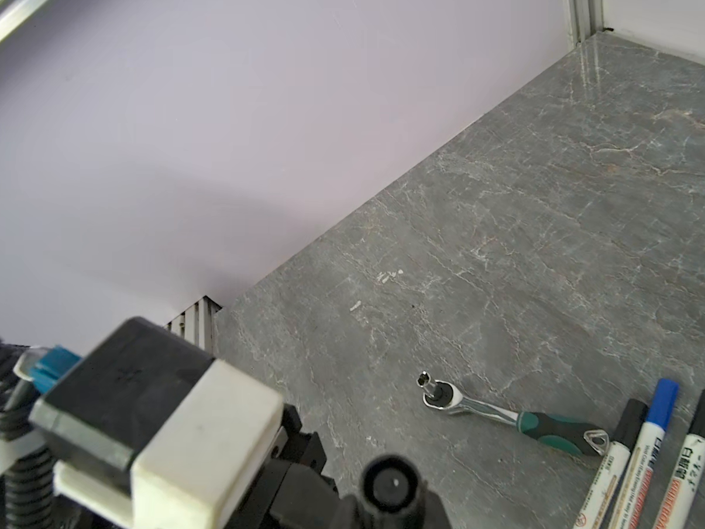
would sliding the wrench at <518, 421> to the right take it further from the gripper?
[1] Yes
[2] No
[1] Yes
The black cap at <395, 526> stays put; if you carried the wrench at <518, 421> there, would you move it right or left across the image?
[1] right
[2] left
[2] left
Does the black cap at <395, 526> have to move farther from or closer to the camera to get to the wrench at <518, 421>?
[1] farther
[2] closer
[1] farther
